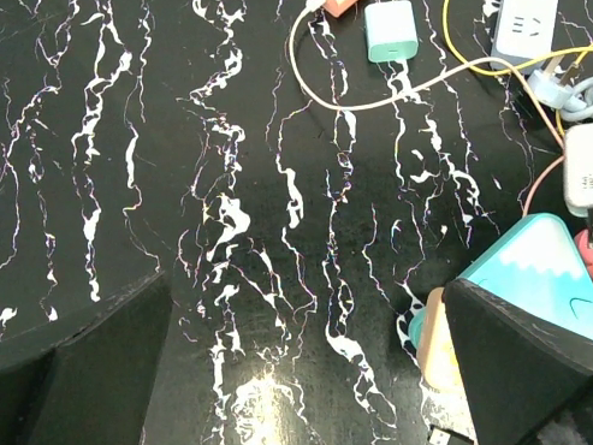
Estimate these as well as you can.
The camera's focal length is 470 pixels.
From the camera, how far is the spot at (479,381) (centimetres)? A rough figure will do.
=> ~12 cm
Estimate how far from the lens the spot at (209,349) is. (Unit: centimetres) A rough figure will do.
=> ~37 cm
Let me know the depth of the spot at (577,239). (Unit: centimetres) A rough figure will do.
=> ~35 cm
